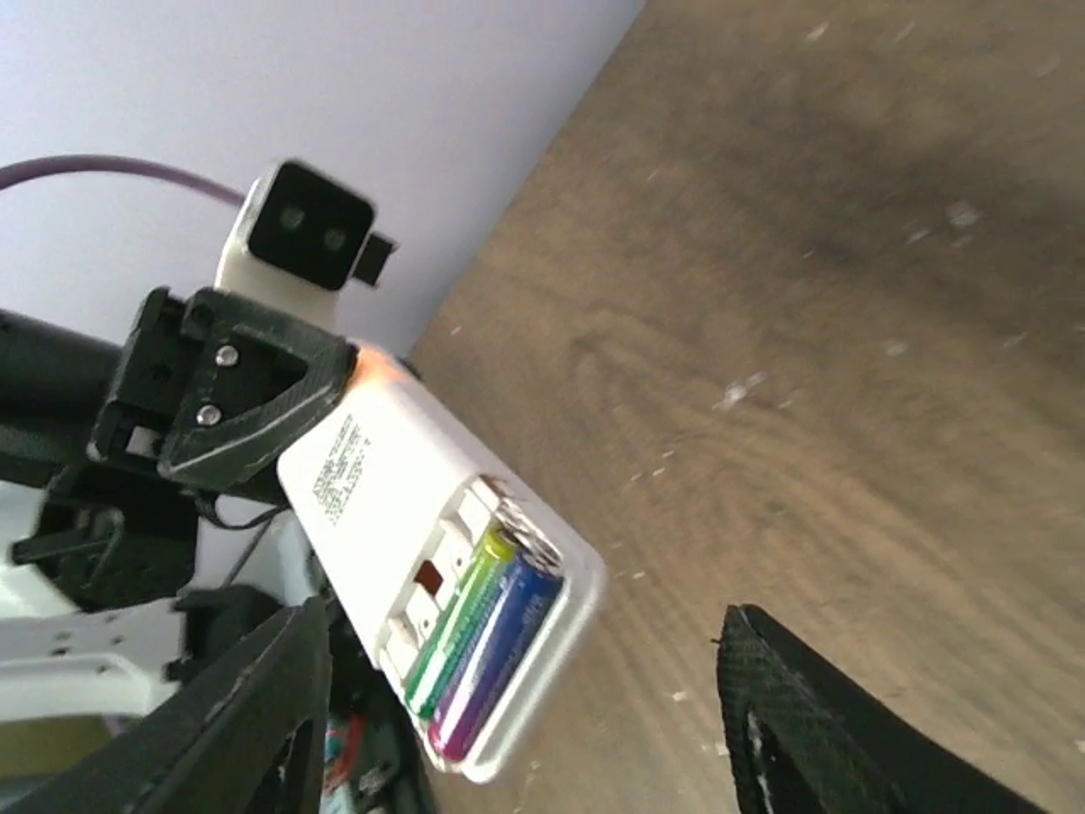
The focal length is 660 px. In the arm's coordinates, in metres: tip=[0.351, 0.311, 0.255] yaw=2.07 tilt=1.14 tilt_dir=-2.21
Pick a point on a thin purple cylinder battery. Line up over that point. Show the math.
Thin purple cylinder battery: pixel (502, 640)
Spot straight below the gripper: (980, 739)
Offset right in the image ≈ -0.024 m
Offset up in the image ≈ 0.005 m
Image right, in the arm's axes = (cos(yaw), sin(yaw)) = (cos(2.07), sin(2.07)) = (-0.479, 0.878)
Image up, in the arm's axes = (-sin(yaw), cos(yaw)) = (-0.878, -0.479)
Move = offset right * image right + offset up * image up = -0.024 * (-0.479, 0.878) + 0.005 * (-0.878, -0.479) = (0.007, -0.023) m
Target = tip + move = (0.351, 0.311) + (0.007, -0.023) = (0.358, 0.288) m
Length of the move = sqrt(0.007^2 + (-0.023)^2) = 0.024 m
Already lined up (within 0.02 m)? 0.024 >= 0.02, so no
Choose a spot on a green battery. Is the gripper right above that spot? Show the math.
Green battery: pixel (477, 594)
Spot straight below the gripper: (980, 739)
Offset right in the image ≈ -0.030 m
Offset up in the image ≈ 0.014 m
Image right, in the arm's axes = (cos(yaw), sin(yaw)) = (cos(2.07), sin(2.07)) = (-0.479, 0.878)
Image up, in the arm's axes = (-sin(yaw), cos(yaw)) = (-0.878, -0.479)
Move = offset right * image right + offset up * image up = -0.030 * (-0.479, 0.878) + 0.014 * (-0.878, -0.479) = (0.002, -0.033) m
Target = tip + move = (0.351, 0.311) + (0.002, -0.033) = (0.353, 0.278) m
Length of the move = sqrt(0.002^2 + (-0.033)^2) = 0.033 m
Lined up (within 0.02 m)? 0.033 >= 0.02, so no
